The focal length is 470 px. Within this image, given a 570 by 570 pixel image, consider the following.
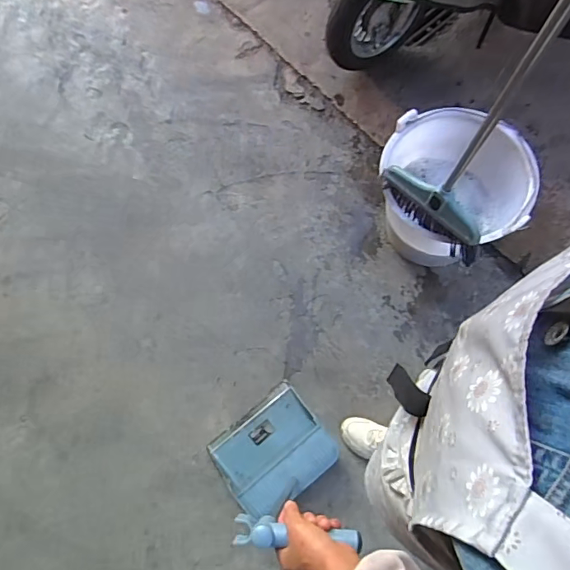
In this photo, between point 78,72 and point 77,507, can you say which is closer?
point 77,507

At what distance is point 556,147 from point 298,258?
33.75 inches

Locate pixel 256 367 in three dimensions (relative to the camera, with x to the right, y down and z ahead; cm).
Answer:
(-8.1, 23.7, 134.8)

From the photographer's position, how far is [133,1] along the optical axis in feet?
5.75

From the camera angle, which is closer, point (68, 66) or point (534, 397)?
point (534, 397)

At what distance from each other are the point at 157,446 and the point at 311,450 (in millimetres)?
426

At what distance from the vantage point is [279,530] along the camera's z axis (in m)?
0.56

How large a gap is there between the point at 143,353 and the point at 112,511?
423 mm

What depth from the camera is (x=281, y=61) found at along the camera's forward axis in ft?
5.40

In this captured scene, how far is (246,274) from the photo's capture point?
143.8cm

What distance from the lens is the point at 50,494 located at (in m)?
1.26

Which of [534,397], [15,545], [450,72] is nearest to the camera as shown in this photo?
[534,397]

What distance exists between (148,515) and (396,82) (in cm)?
150.3

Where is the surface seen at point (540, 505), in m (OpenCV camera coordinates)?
(0.116, 0.100, 0.214)

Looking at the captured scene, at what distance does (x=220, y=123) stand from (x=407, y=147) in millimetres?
654

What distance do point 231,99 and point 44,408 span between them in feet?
3.78

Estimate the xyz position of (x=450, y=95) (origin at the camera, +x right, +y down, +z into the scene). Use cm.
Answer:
(54.6, -62.8, 155.5)

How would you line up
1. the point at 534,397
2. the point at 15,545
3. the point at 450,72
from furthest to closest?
the point at 450,72 > the point at 15,545 > the point at 534,397

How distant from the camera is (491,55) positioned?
4.912ft

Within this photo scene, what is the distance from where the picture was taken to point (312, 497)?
3.985 ft

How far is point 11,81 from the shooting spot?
1695 millimetres

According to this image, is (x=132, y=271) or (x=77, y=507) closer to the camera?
(x=77, y=507)

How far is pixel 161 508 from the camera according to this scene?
1.24m
